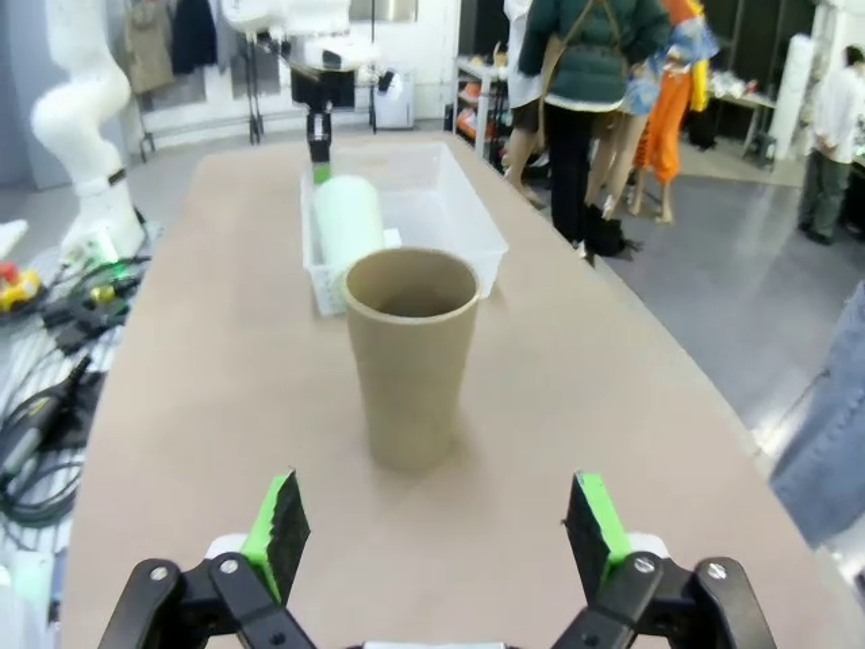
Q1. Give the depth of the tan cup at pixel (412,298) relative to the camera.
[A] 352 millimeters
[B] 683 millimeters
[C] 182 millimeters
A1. [A]

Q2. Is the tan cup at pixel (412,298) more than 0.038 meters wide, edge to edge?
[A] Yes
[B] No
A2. [A]

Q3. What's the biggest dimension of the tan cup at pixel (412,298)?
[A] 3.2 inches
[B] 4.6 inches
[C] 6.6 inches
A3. [C]

